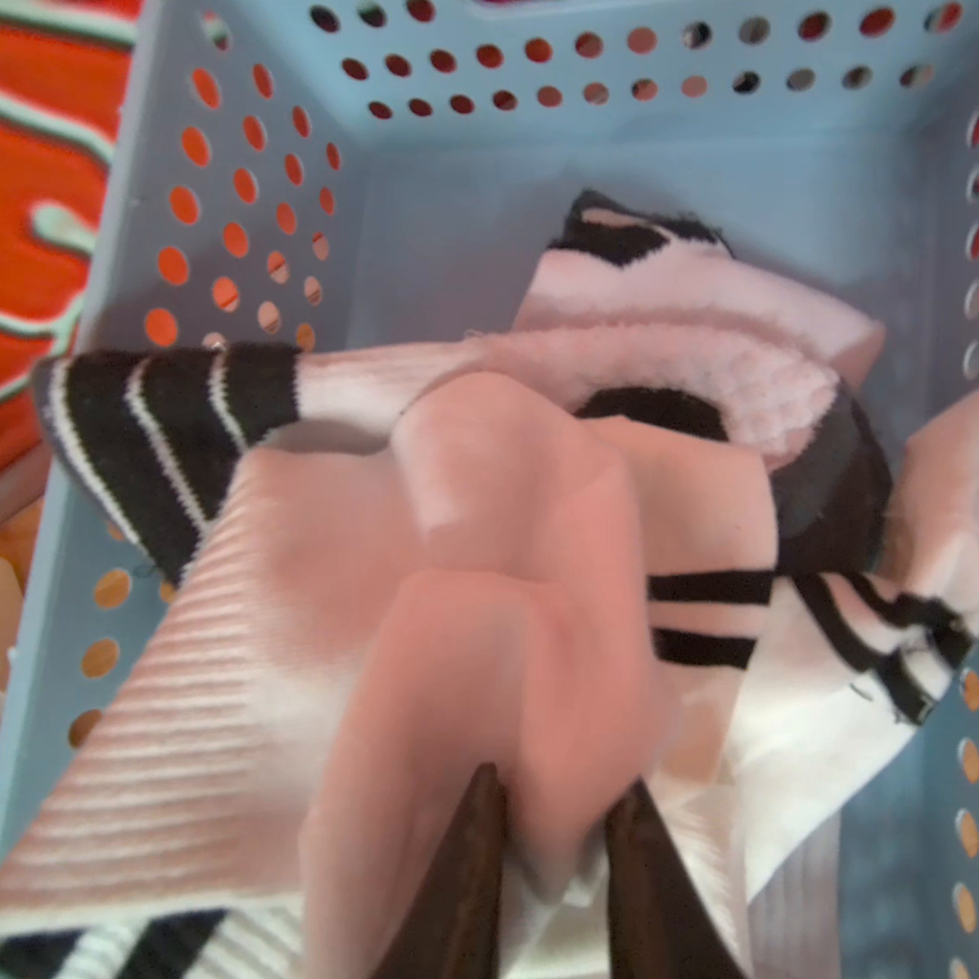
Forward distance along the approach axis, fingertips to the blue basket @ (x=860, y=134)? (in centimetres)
13 cm
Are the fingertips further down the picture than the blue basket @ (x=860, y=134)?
yes
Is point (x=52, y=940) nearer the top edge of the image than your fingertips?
no
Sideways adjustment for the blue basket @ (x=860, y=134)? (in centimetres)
right 9 cm
